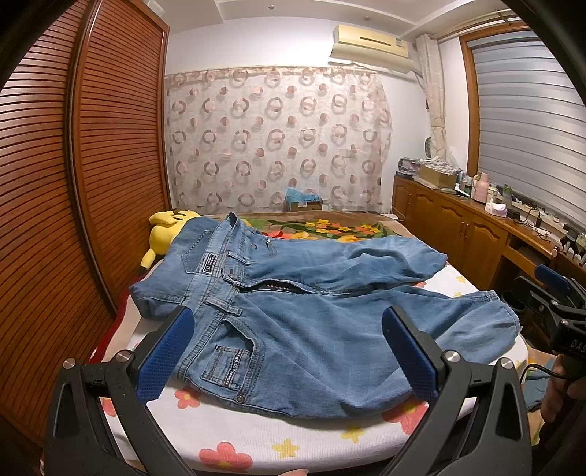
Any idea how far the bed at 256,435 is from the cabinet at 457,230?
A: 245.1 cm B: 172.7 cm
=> B: 172.7 cm
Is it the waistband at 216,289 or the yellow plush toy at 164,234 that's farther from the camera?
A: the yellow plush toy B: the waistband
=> A: the yellow plush toy
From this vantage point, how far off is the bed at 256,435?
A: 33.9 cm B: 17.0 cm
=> B: 17.0 cm
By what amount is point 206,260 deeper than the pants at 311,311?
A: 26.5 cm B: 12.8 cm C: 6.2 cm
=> C: 6.2 cm
